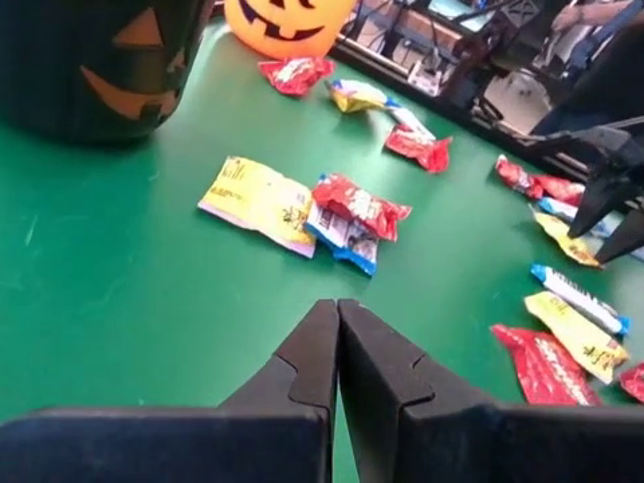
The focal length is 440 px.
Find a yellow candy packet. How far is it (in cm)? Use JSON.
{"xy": [573, 246], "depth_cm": 48.1}
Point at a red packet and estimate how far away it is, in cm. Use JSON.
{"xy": [553, 381], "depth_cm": 28.1}
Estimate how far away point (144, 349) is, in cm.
19.9
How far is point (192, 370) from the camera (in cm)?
20.0
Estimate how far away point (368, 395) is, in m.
0.075
